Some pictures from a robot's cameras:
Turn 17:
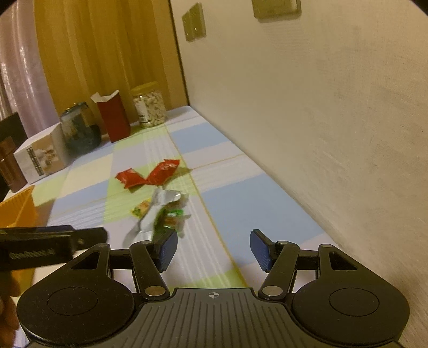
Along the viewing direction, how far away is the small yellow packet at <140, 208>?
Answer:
The z-distance from the camera to the small yellow packet at <140, 208> is 0.302 m.
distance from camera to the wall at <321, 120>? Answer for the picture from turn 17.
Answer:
Seen from the camera, the wall at <321, 120> lies at a depth of 0.181 m.
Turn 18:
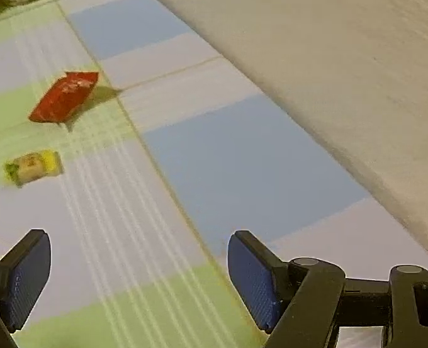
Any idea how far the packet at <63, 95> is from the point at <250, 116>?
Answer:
The distance from the packet at <63, 95> to the point at <250, 116> is 0.170 m.
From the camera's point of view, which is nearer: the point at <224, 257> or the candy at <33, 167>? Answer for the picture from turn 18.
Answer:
In the comparison between the point at <224, 257> and the candy at <33, 167>, the closer to the camera is the point at <224, 257>.
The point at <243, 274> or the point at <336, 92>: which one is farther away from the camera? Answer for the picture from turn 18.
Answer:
Of the point at <243, 274> and the point at <336, 92>, the one with the larger depth is the point at <336, 92>.
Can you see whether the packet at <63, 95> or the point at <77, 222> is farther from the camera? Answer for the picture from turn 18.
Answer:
Of the packet at <63, 95> and the point at <77, 222>, the one with the larger depth is the packet at <63, 95>.
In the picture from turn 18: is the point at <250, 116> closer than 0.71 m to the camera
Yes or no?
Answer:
yes
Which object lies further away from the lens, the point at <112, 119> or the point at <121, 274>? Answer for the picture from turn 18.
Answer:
Looking at the point at <112, 119> and the point at <121, 274>, the one further back is the point at <112, 119>.
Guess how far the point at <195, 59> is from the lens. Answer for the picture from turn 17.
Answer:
The estimated depth of the point at <195, 59> from the camera is 0.487 m.
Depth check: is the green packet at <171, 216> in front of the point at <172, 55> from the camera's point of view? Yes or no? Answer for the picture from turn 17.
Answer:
yes
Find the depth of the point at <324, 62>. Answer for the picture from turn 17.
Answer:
As far as I can tell, the point at <324, 62> is 0.141 m from the camera.
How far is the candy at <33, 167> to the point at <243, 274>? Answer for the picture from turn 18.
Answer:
distance from the candy at <33, 167> to the point at <243, 274> is roughly 0.294 m
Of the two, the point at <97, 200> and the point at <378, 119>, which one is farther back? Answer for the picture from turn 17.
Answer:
Between the point at <97, 200> and the point at <378, 119>, the more distant from the lens is the point at <97, 200>.
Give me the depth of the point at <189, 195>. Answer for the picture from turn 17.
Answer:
From the lens, the point at <189, 195> is about 0.325 m away.
